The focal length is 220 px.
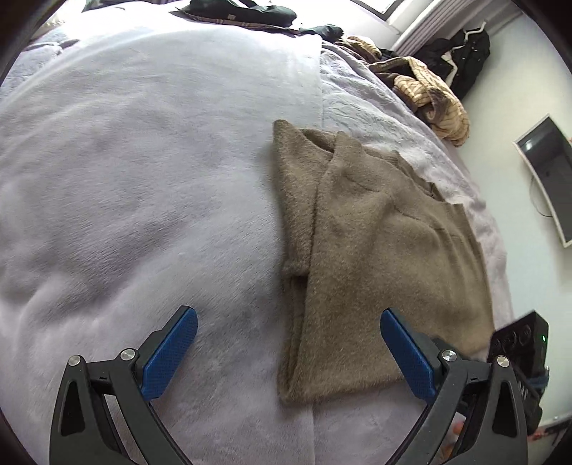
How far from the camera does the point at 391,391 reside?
0.14 meters

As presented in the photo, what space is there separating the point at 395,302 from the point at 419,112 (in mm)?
668

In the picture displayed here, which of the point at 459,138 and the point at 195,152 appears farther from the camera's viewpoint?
the point at 459,138

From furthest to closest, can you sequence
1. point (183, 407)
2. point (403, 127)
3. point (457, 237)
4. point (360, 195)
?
point (403, 127) → point (457, 237) → point (360, 195) → point (183, 407)

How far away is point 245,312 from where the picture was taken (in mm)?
130

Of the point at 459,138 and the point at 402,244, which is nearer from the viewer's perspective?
the point at 402,244

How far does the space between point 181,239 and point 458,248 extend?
38.0 cm

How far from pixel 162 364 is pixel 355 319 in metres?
0.13

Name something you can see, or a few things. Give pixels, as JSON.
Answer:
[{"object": "green light", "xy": [543, 338]}]

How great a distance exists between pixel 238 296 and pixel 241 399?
0.07 metres

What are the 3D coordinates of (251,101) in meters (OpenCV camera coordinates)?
(-0.044, -0.166, 0.216)

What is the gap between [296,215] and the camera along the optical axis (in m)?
0.16

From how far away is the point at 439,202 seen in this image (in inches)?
12.47

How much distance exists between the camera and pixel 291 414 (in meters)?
0.11

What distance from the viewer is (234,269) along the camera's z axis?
13.4cm

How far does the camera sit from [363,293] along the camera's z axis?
16.3 centimetres

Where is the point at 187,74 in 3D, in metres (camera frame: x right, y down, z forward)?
(-0.118, -0.198, 0.181)

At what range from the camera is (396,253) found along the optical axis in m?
0.20
